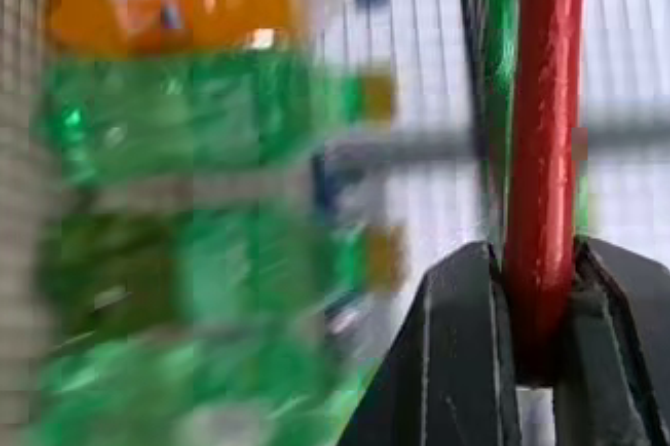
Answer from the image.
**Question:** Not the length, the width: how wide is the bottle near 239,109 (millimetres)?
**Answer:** 59 millimetres

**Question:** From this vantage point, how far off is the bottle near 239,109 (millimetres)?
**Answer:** 376 millimetres

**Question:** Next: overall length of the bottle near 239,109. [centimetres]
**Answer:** 16.9 centimetres

